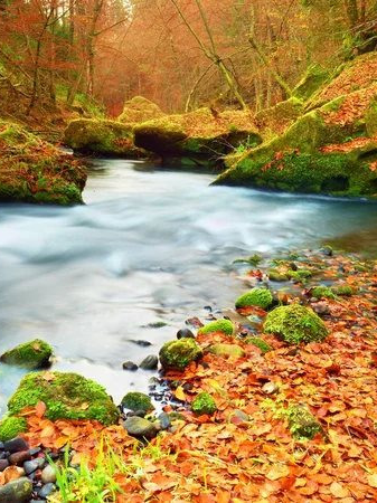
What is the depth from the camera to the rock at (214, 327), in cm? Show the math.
Opposite edges: (199, 328), (234, 329)
Real size parallel to the image plane ≈ 33.8 cm
Size in pixels = √((234 - 199)² + (329 - 328)²) = 35 px
Focal length ≈ 470 px
Depth = focal length · real size / size in pixels = 470 · 33.8 / 35 = 453.9 cm
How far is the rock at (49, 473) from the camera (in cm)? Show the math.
Opposite edges: (48, 464), (48, 483)
Real size parallel to the image plane ≈ 10.5 cm
Size in pixels = 483 - 464 = 19 px
Depth = focal length · real size / size in pixels = 470 · 10.5 / 19 = 259.7 cm
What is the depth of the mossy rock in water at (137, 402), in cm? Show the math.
Opposite edges: (121, 402), (154, 407)
Real size parallel to the image plane ≈ 23.9 cm
Size in pixels = √((154 - 121)² + (407 - 402)²) = 33 px
Depth = focal length · real size / size in pixels = 470 · 23.9 / 33 = 340.4 cm
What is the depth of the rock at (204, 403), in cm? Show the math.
Opposite edges: (190, 407), (217, 407)
Real size parallel to the image plane ≈ 18.5 cm
Size in pixels = 217 - 190 = 27 px
Depth = focal length · real size / size in pixels = 470 · 18.5 / 27 = 322.0 cm
